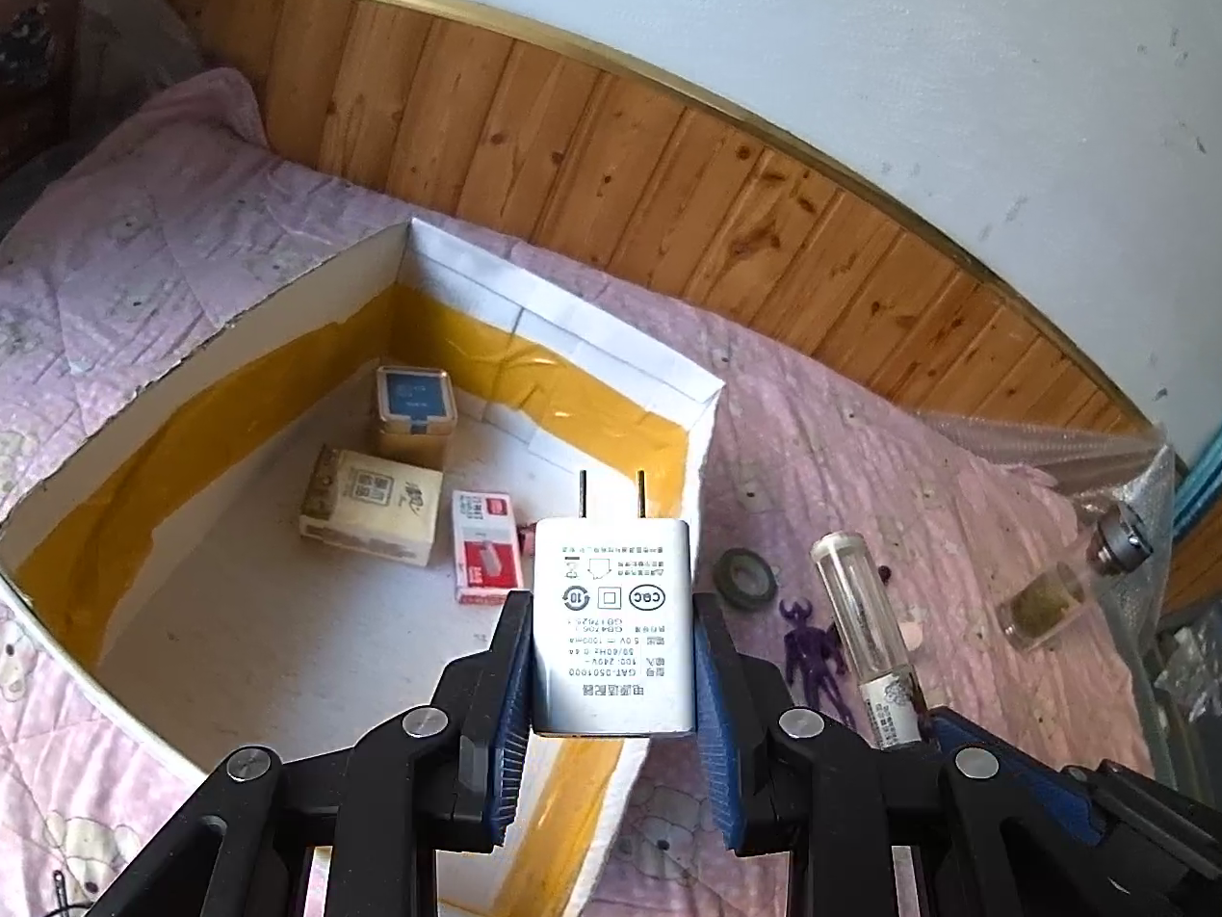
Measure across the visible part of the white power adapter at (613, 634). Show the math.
Real span ≈ 4.0 cm
Edges: (613, 520), (613, 736)
Span in the image = 736 − 520 = 216 px
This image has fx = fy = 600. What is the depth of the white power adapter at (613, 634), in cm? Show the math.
Distance from the camera = focal length × real span ÷ span in the image = 600 × 4.0 ÷ 216 = 11.1 cm
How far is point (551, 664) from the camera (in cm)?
10.3
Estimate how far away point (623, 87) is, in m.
0.50
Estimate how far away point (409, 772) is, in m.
0.07
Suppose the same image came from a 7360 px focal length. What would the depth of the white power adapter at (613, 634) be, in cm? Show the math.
Distance from the camera = focal length × real span ÷ span in the image = 7360 × 4.0 ÷ 216 = 136.3 cm
